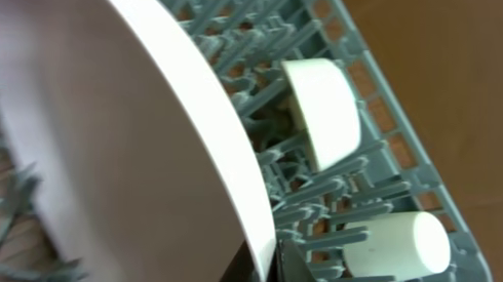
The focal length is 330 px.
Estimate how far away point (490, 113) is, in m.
0.468
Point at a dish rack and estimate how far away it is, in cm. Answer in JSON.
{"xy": [260, 17], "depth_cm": 40.3}
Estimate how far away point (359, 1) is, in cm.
49.4
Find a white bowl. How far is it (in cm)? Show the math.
Pixel: (323, 104)
Edges: (308, 60), (341, 159)
Apparent span = sqrt((341 - 308)^2 + (159 - 60)^2) = 104 px
True span: about 9.7 cm
Depth = focal length * true span / apparent span = 330 * 9.7 / 104 = 30.8 cm
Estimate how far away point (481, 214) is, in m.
0.539
